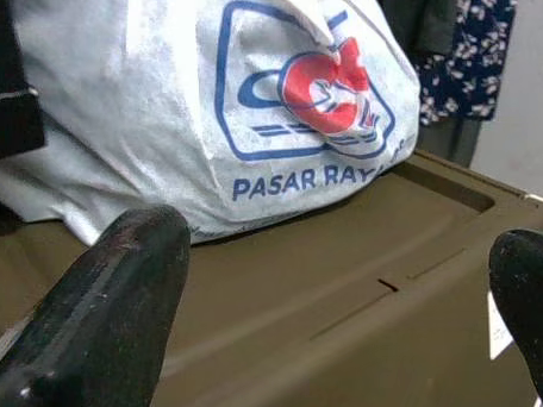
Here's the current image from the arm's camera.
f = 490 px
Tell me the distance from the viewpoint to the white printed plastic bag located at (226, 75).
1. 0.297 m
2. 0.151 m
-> 1. 0.297 m
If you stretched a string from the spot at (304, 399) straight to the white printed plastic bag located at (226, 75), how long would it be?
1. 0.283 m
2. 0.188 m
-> 2. 0.188 m
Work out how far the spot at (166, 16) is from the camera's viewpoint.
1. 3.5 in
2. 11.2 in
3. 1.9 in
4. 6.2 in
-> 2. 11.2 in
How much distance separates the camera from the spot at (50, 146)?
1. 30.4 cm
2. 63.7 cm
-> 1. 30.4 cm
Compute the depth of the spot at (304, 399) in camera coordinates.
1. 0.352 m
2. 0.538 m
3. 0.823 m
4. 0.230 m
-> 4. 0.230 m
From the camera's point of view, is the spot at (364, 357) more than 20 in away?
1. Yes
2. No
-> 2. No
